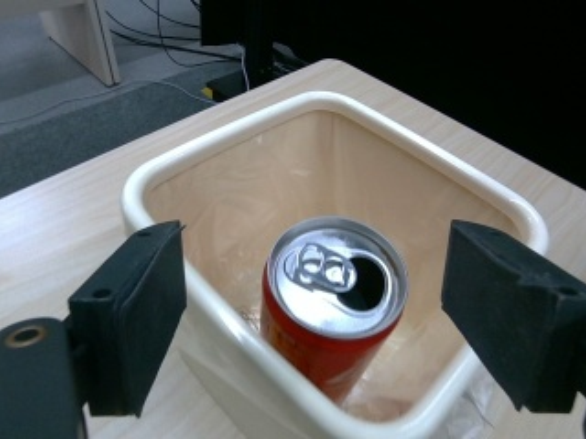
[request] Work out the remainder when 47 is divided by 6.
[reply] The remainder is 5.
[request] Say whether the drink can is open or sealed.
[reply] Open.
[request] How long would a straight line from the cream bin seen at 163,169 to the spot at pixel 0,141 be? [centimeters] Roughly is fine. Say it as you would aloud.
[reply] one hundred forty-eight centimetres
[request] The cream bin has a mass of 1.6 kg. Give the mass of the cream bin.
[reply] The cream bin has a mass of 1.6 kg.
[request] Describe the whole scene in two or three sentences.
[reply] A cream plastic bin stands on a light wood-grain table with a red and silver drink can inside it. Two dark gripper fingers are visible at the left and right of the view. In the background there are cables on a grey floor and a dark area behind the table.
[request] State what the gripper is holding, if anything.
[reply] The gripper isn't holding anything; its fingers are apart.
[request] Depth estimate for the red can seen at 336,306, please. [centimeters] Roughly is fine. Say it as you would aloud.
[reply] fifteen centimetres
